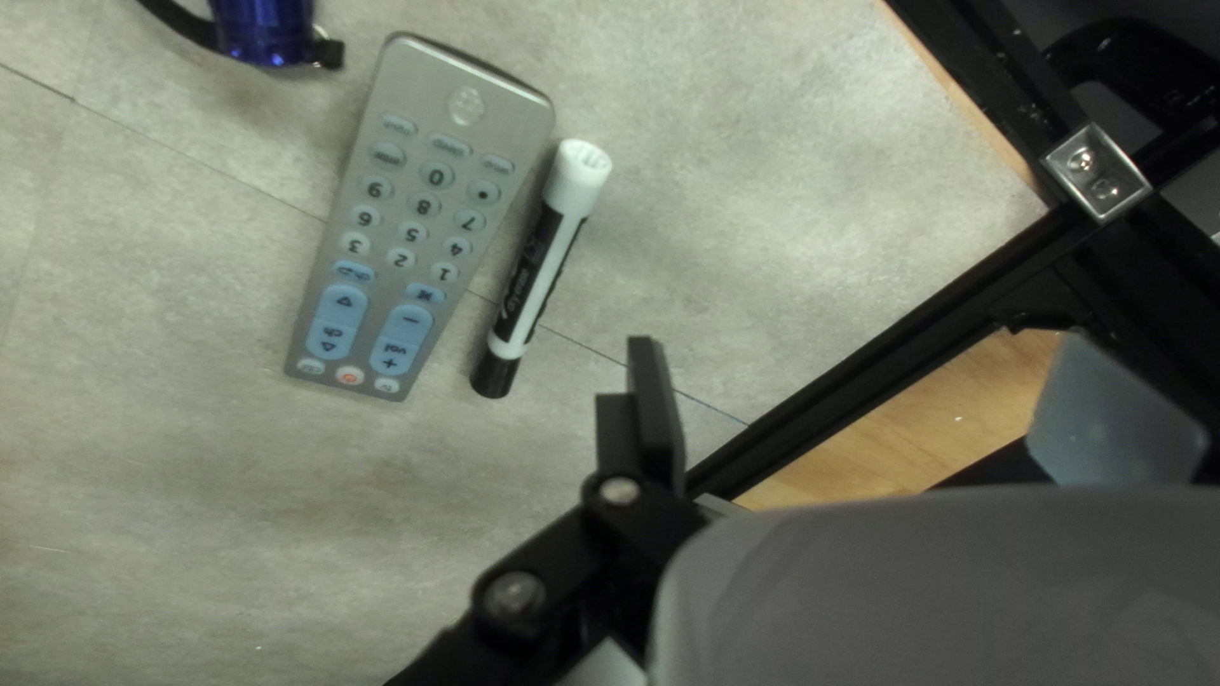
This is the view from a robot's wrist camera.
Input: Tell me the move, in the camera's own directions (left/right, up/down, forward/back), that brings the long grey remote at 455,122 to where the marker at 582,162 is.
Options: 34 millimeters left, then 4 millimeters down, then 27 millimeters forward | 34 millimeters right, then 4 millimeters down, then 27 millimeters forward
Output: 34 millimeters right, then 4 millimeters down, then 27 millimeters forward
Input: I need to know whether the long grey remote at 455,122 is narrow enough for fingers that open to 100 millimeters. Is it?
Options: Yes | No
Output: Yes
